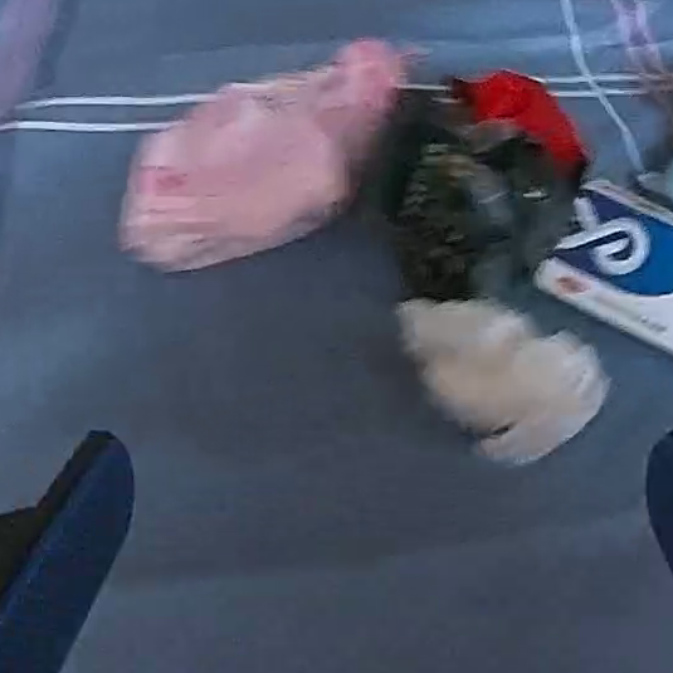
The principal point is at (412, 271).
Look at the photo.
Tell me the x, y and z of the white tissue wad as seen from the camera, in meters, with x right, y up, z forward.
(0.035, -0.041, 0.224)

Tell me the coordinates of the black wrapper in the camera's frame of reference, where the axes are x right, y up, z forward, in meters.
(0.025, 0.009, 0.258)

